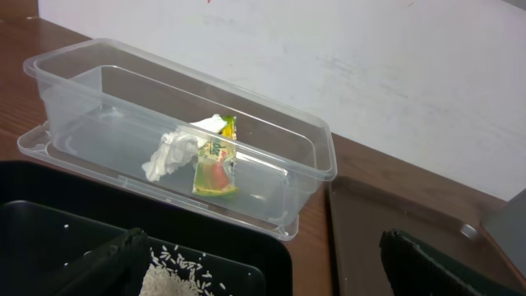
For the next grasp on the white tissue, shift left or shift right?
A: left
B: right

A

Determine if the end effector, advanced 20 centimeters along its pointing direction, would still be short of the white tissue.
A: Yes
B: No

B

